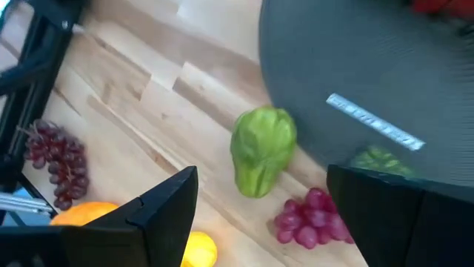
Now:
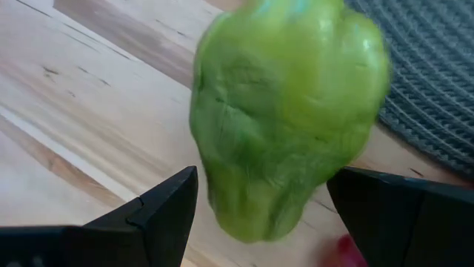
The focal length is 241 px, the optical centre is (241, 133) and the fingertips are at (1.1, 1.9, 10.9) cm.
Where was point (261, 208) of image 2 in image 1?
[254, 180]
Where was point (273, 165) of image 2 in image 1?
[257, 163]
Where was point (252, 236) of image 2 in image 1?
[250, 194]
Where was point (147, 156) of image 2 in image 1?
[203, 158]
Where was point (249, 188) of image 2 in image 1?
[249, 172]
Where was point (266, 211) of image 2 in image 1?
[255, 182]
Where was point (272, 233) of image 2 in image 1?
[258, 193]
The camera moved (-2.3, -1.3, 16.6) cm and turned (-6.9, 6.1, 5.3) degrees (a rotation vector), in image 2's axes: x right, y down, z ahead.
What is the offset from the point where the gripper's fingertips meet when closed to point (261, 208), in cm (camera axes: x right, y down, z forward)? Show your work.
In image 1: (254, 180)
Lens distortion: small
With the camera's turn undone = (254, 180) rotated by (6.9, -6.1, -5.3) degrees = (231, 150)
Shift in y = 150 − 208 = -58 px
Pixels from centre = 150 − 133 = 17 px
Depth = (focal length × move down − pixels from centre × move ahead) ÷ shift = (241 × (-1.3) − 17 × 16.6) ÷ (-58) = (-313.3 − 282.2) ÷ (-58) = -595.5 ÷ (-58) = 10.3 cm
Right of the camera = (x − centre x) × depth ÷ focal length = (261 − 241) × 10.3 ÷ 241 = 0.9 cm
Down from the camera = (y − centre y) × depth ÷ focal length = (208 − 133) × 10.3 ÷ 241 = 3.2 cm
Offset = (right, down, depth) − fingertips = (0.9, 3.2, 10.3) − (1.1, 1.9, 10.9) = (-0.2, 1.3, -0.6) cm
Would the fingertips close on that exact spot? maybe
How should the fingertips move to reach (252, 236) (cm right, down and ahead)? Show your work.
In image 1: (250, 194)
Lens distortion: small
With the camera's turn undone = (250, 194) rotated by (6.9, -6.1, -5.3) degrees = (229, 164)
Shift in y = 164 − 236 = -72 px
Pixels from centre = 164 − 133 = 31 px
Depth = (focal length × move down − pixels from centre × move ahead) ÷ shift = (241 × (-1.3) − 31 × 16.6) ÷ (-72) = (-313.3 − 514.6) ÷ (-72) = -827.9 ÷ (-72) = 11.5 cm
Right of the camera = (x − centre x) × depth ÷ focal length = (252 − 241) × 11.5 ÷ 241 = 0.5 cm
Down from the camera = (y − centre y) × depth ÷ focal length = (236 − 133) × 11.5 ÷ 241 = 4.9 cm
Offset = (right, down, depth) − fingertips = (0.5, 4.9, 11.5) − (1.1, 1.9, 10.9) = (-0.6, 3.0, 0.6) cm
Would the fingertips close on that exact spot? no
